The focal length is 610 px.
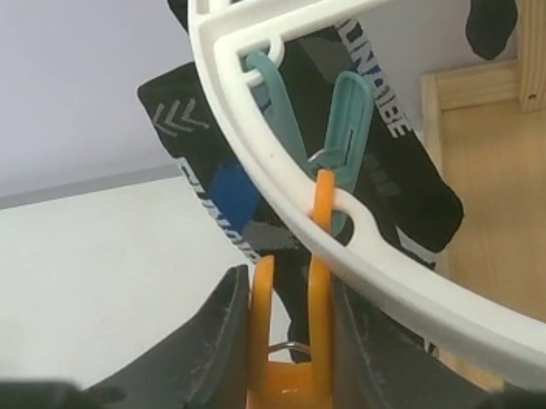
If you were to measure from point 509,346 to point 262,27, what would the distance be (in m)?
0.10

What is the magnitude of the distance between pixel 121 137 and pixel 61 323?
0.23 m

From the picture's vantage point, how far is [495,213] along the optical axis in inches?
22.86

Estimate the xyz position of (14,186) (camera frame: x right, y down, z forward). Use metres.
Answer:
(-0.349, -0.024, 0.830)

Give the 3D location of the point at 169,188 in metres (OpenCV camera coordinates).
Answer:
(-0.129, -0.020, 0.767)

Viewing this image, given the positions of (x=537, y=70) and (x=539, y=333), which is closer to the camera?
(x=539, y=333)

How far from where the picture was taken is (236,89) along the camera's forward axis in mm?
149

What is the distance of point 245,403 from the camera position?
0.13 metres

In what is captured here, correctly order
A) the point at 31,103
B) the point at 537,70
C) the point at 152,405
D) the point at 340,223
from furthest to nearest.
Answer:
the point at 31,103
the point at 537,70
the point at 340,223
the point at 152,405

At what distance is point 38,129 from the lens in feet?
2.39

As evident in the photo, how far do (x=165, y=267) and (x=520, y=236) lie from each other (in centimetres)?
38.5

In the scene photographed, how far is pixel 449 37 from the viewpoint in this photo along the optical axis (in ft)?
1.99

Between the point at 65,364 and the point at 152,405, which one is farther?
the point at 65,364

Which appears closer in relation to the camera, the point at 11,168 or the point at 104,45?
the point at 104,45

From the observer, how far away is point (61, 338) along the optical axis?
69.6 centimetres

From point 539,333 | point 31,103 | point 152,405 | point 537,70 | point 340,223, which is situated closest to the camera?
point 152,405

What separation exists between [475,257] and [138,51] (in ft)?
1.28

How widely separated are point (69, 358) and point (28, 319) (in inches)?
3.50

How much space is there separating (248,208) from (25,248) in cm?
60.6

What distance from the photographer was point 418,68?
0.64m

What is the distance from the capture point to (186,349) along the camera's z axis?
94mm

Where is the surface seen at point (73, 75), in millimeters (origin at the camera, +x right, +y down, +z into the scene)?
(-211, -137, 652)

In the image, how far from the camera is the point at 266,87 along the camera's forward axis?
0.15 metres
